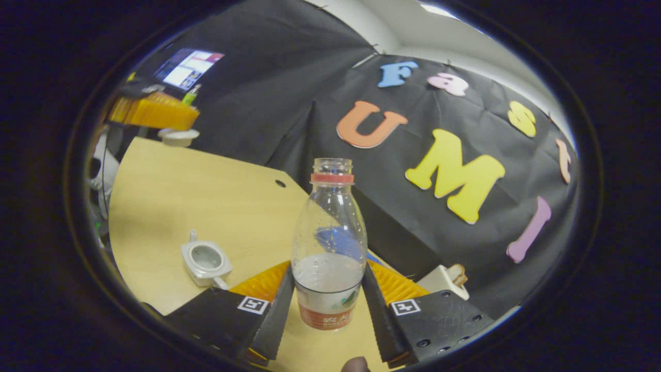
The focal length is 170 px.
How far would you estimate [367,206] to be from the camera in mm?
697

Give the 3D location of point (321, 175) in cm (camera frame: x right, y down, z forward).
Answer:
(-0.4, -1.9, 10.5)

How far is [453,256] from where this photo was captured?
47.8cm

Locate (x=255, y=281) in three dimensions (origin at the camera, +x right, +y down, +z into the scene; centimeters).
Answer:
(-4.9, 6.1, 9.6)

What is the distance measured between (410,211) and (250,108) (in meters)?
1.101

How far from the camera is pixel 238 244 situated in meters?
0.277

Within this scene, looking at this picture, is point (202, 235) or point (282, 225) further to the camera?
point (282, 225)

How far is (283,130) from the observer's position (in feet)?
2.671

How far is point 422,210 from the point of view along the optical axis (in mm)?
586

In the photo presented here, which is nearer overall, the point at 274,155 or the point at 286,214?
the point at 286,214

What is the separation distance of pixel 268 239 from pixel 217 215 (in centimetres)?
12.9

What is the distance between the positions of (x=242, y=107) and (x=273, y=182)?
2.348 ft

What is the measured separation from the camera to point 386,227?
65.4cm

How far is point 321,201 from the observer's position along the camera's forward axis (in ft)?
0.349

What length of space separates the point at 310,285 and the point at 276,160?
2.830 ft

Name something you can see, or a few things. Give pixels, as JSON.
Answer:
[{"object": "teapot lid", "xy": [178, 136]}, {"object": "water bottle", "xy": [328, 242]}]

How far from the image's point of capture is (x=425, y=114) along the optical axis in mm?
595

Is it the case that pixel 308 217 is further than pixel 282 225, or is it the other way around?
pixel 282 225
